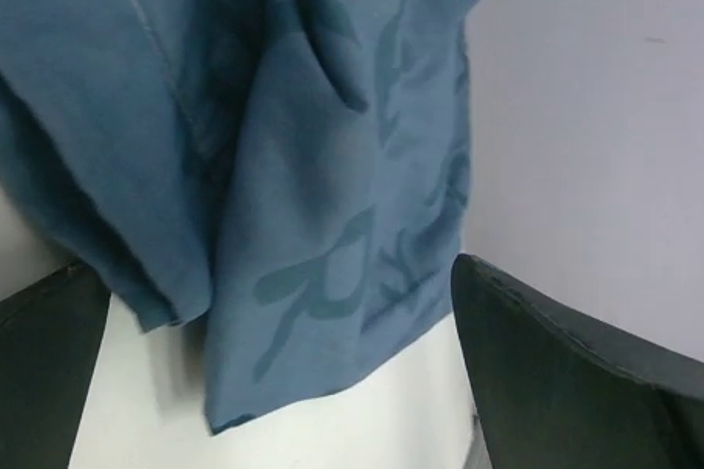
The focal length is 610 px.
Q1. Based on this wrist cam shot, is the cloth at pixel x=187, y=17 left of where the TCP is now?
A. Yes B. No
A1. A

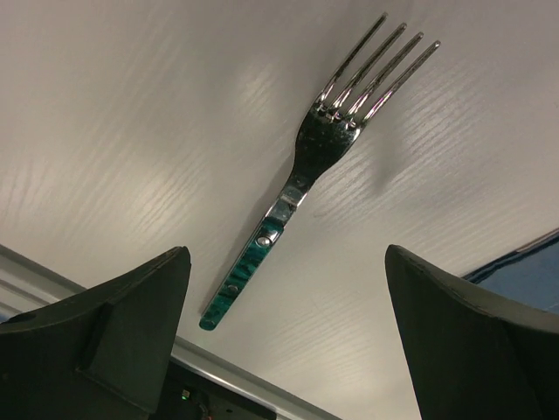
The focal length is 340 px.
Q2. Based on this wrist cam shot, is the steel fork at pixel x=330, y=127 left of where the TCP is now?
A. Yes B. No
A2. B

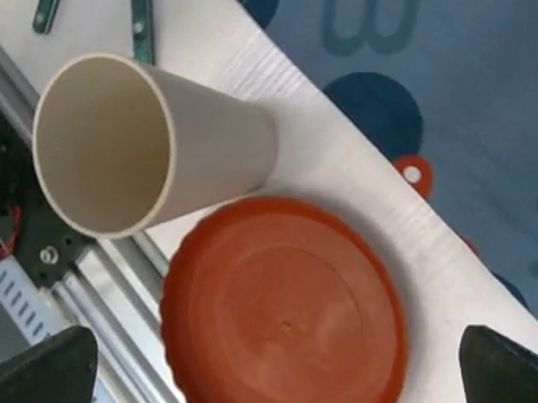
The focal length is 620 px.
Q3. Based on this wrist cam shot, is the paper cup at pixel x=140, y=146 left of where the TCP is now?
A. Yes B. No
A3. A

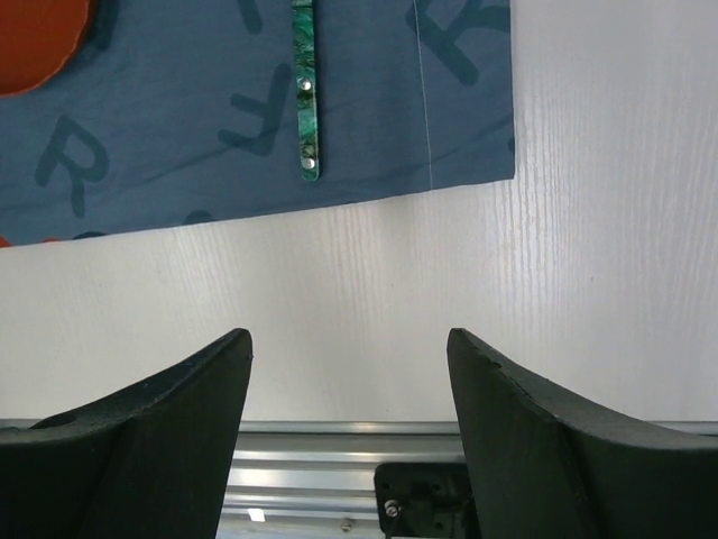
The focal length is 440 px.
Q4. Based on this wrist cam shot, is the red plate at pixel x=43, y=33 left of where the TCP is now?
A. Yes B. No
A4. A

